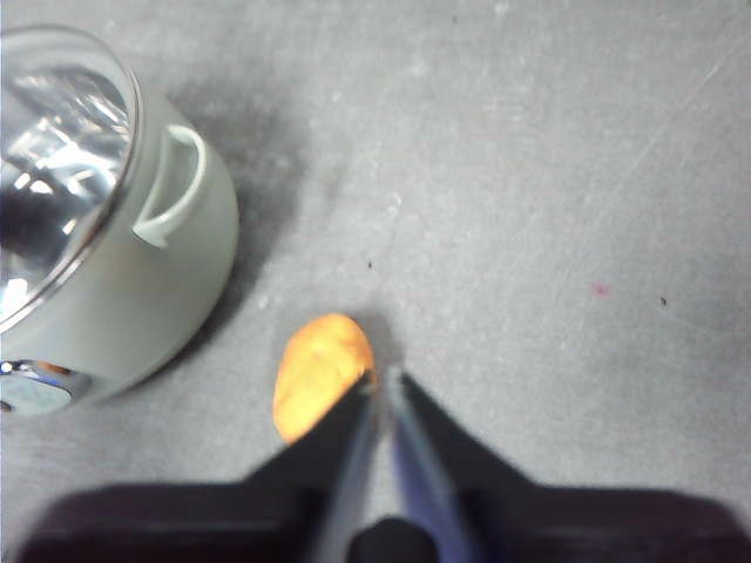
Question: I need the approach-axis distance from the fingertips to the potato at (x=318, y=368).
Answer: Approximately 6.1 in.

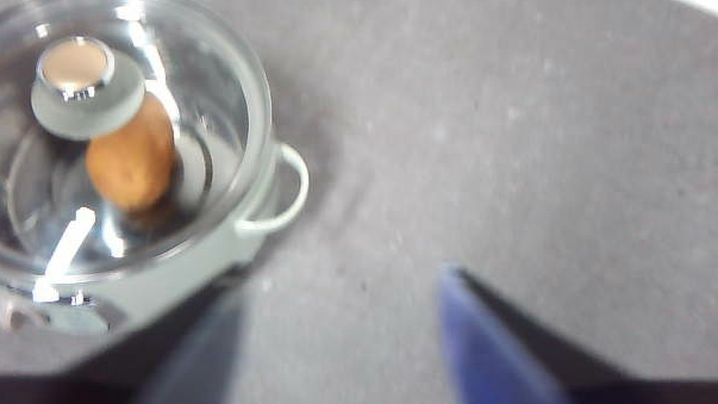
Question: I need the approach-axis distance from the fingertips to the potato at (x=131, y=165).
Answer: Approximately 10.3 in.

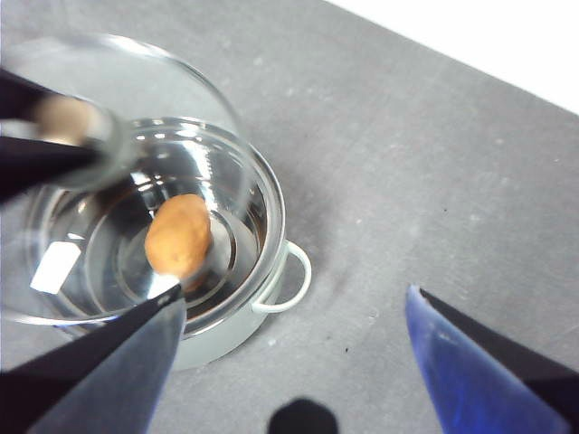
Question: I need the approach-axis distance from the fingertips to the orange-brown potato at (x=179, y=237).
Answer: Approximately 10.0 in.

